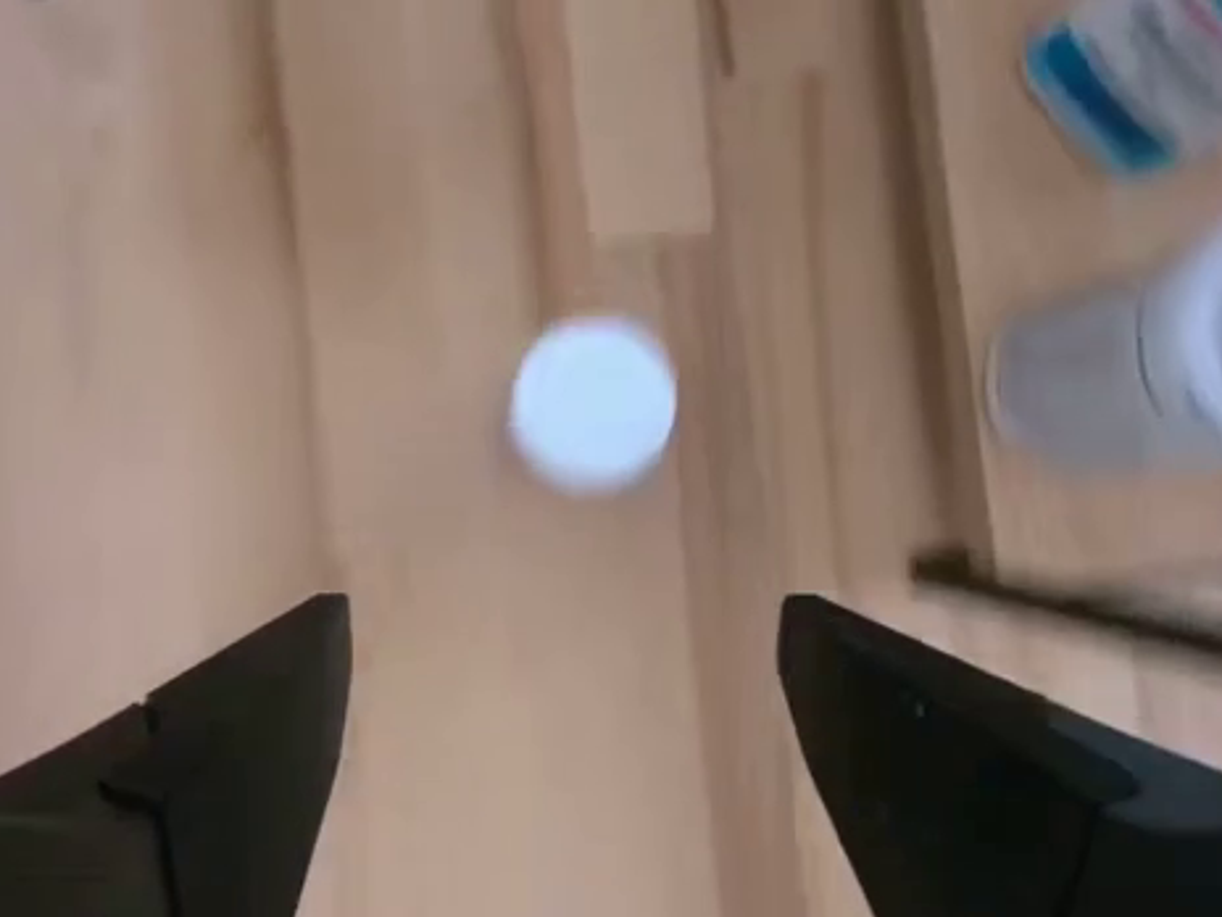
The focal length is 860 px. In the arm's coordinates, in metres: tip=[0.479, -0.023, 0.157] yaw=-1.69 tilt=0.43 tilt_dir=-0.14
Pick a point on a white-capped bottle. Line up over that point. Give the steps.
White-capped bottle: at (1175, 370)
Going straight down, the gripper lands at: (523, 579)
Error right in the image ≈ 0.131 m
Error up in the image ≈ 0.047 m
Image right, in the arm's axes = (cos(yaw), sin(yaw)) = (cos(-1.69), sin(-1.69)) = (-0.119, -0.993)
Image up, in the arm's axes = (-sin(yaw), cos(yaw)) = (0.993, -0.119)
Move = error right · image right + error up · image up = 0.131 · (-0.119, -0.993) + 0.047 · (0.993, -0.119) = (0.031, -0.136) m
New position = tip + move = (0.479, -0.023) + (0.031, -0.136) = (0.510, -0.159) m
Distance to move = √(0.031² + (-0.136)²) = 0.139 m
Lined up before the move (within 0.02 m)? 0.139 ≥ 0.02, so no
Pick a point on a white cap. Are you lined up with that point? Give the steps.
White cap: at (596, 380)
Going straight down, the gripper lands at: (523, 579)
Error right in the image ≈ 0.013 m
Error up in the image ≈ 0.047 m
Image right, in the arm's axes = (cos(yaw), sin(yaw)) = (cos(-1.69), sin(-1.69)) = (-0.119, -0.993)
Image up, in the arm's axes = (-sin(yaw), cos(yaw)) = (0.993, -0.119)
Move = error right · image right + error up · image up = 0.013 · (-0.119, -0.993) + 0.047 · (0.993, -0.119) = (0.045, -0.019) m
New position = tip + move = (0.479, -0.023) + (0.045, -0.019) = (0.524, -0.042) m
Distance to move = √(0.045² + (-0.019)²) = 0.049 m
Lined up (within 0.02 m)? 0.049 ≥ 0.02, so no
